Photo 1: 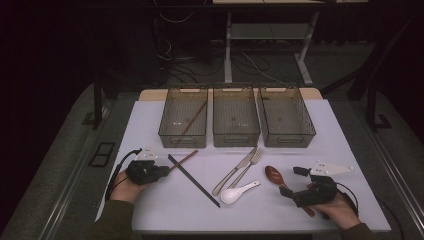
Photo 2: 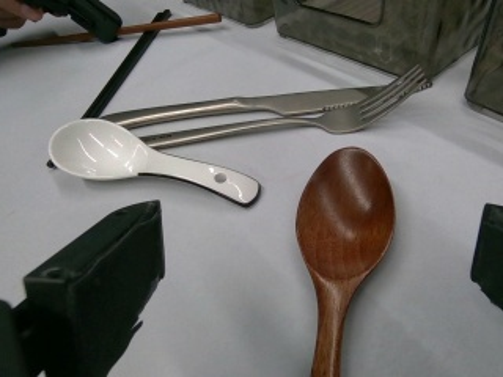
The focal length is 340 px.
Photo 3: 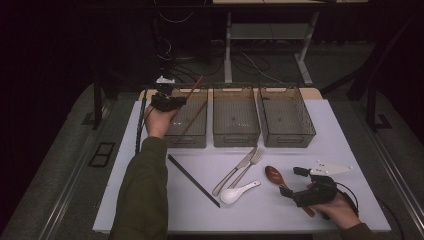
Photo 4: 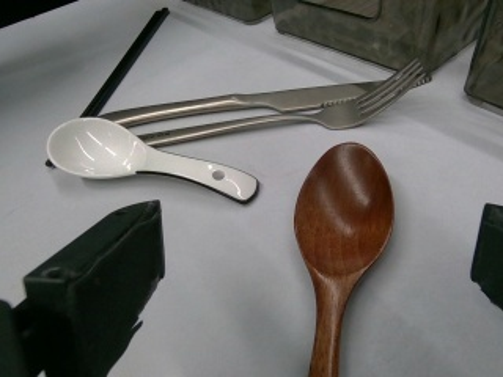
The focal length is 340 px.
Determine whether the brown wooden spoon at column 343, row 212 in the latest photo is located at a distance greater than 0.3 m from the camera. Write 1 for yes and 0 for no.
0

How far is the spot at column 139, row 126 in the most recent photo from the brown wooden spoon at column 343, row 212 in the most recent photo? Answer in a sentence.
It's about 0.162 m.

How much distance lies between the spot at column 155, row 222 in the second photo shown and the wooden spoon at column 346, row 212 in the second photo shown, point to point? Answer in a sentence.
I get 0.089 m.

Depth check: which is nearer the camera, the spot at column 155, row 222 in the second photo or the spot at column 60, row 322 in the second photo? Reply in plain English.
Going with the spot at column 60, row 322 in the second photo.

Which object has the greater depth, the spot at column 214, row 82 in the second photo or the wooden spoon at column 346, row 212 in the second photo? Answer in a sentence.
The spot at column 214, row 82 in the second photo sits farther back.

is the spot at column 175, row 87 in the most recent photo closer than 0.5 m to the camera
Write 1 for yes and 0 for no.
1

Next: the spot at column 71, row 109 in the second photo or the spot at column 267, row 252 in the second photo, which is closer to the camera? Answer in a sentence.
The spot at column 267, row 252 in the second photo is closer.

